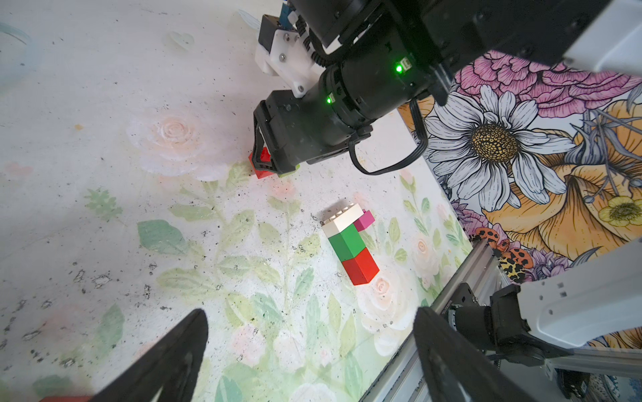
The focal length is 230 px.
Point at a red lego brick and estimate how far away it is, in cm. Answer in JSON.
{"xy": [362, 268], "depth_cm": 32.1}
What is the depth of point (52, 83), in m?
0.24
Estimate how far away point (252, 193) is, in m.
0.31
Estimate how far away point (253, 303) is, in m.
0.26
